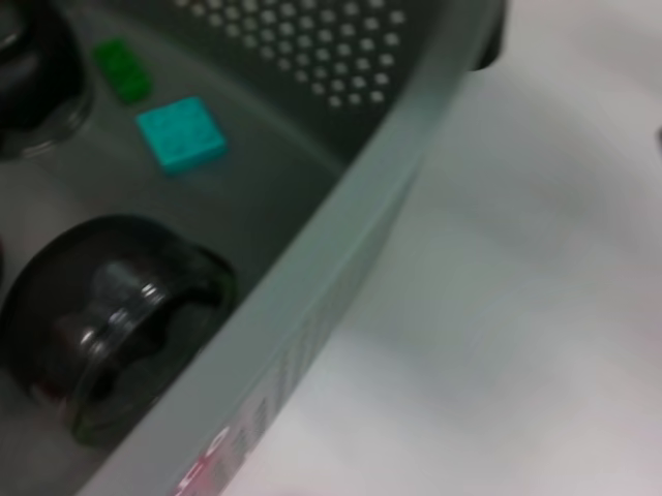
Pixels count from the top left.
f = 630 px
Depth reading at the surface at [141, 365]? (Unit: inches) A rough figure will do. Say it as you would aloud. ten inches
Based on this photo, what's the distance between the surface at [141, 365] and the surface at [16, 193]? (Unit: inches) A rough figure will do. Say it as you would aloud. four inches
i need the depth for the surface at [16, 193]
(Unit: inches) A rough figure will do. Say it as you would aloud. eleven inches
How far off is the surface at [353, 341] from whoever took this picture? (Unit: inches) A rough figure will do. Say it as you would aloud. eleven inches
From this vantage point, how far off is the surface at [577, 216]? (Unit: inches) A rough figure will do. Say it as you would aloud. twelve inches
